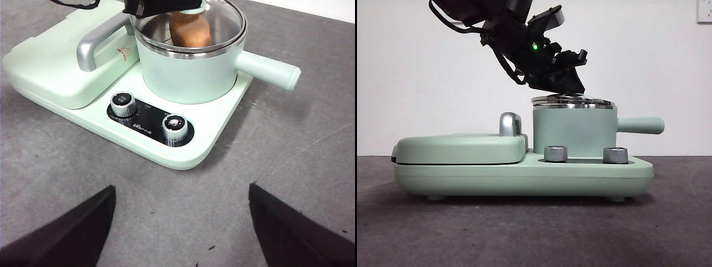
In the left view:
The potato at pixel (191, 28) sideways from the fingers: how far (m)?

Around 0.012 m to the right.

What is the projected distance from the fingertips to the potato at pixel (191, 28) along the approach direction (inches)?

Approx. 10.5 in.

